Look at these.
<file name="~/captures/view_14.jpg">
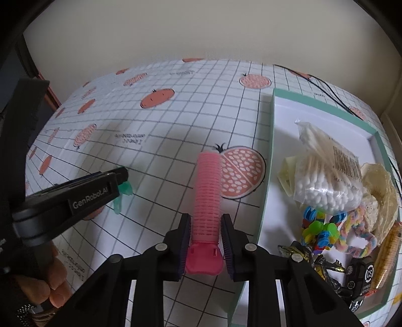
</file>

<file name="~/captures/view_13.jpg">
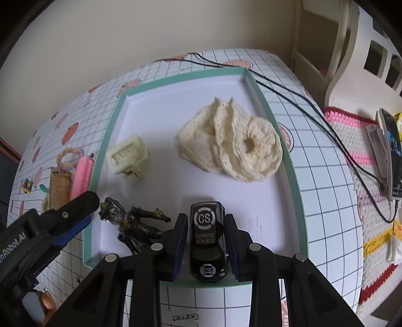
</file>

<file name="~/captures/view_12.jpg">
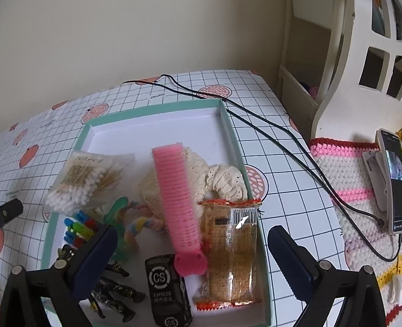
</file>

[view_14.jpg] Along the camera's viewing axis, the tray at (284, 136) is 18 cm out.
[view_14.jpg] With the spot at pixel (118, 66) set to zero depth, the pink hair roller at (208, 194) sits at -31 cm.
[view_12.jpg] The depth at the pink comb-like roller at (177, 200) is 12 cm.
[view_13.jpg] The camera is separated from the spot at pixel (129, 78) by 32 cm.
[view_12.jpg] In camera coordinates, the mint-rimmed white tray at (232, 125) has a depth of 23 cm.
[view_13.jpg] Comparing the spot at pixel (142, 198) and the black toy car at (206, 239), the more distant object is the spot at pixel (142, 198).
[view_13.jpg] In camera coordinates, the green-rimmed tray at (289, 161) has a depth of 13 cm.
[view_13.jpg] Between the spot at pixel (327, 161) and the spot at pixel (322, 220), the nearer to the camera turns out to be the spot at pixel (322, 220).
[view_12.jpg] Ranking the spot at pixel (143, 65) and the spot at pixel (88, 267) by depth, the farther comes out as the spot at pixel (143, 65).
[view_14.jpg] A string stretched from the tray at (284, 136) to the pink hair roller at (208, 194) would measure 13 cm.
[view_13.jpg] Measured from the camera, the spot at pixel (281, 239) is 13 cm away.
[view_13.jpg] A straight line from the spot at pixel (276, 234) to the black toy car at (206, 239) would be 7 cm long.
